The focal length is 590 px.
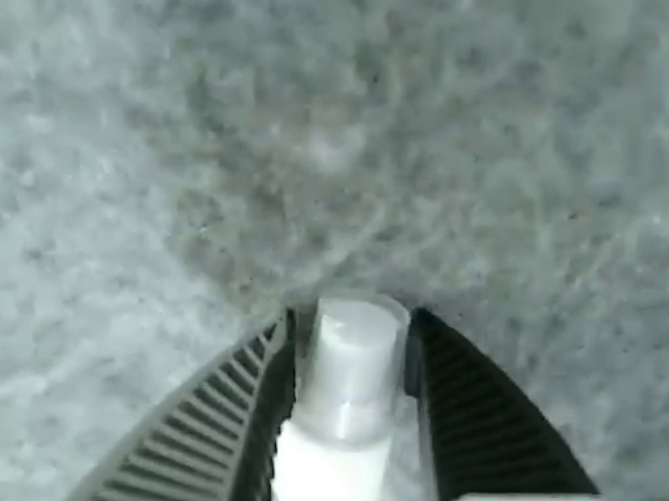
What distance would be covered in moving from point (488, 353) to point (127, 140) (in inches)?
2.99

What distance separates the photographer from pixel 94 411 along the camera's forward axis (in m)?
0.119

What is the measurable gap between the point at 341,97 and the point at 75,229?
50 millimetres

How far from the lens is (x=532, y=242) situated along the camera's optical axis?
105mm

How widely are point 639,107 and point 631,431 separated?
7.0 centimetres

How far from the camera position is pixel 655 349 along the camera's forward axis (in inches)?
4.52

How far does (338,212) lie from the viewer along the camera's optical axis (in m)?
0.102

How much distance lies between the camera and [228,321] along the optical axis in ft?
0.363

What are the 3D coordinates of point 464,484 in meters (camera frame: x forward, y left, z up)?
(0.082, -0.018, -0.033)

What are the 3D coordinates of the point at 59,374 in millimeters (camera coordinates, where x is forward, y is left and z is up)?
(116, 53, -24)

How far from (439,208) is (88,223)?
0.060 metres

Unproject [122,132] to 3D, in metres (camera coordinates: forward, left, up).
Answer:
(0.096, 0.033, 0.019)

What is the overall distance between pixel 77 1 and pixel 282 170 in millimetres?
37

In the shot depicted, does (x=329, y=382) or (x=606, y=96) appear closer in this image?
(x=606, y=96)

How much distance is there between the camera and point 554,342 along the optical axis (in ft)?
0.373

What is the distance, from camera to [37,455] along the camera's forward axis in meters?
0.124

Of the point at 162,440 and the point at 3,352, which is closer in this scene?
the point at 162,440

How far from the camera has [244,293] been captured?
108 millimetres

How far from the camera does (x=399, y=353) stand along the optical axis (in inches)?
4.48
